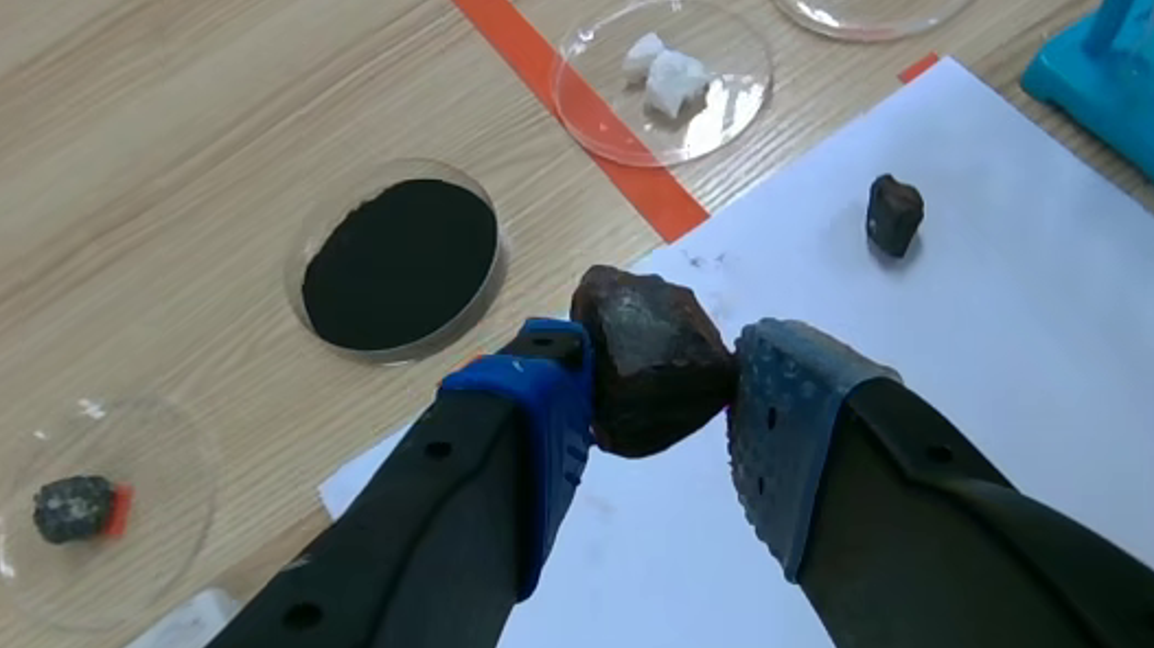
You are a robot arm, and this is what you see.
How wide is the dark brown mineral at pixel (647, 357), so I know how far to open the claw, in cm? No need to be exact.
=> 2 cm
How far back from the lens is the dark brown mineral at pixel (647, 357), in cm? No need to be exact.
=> 14 cm
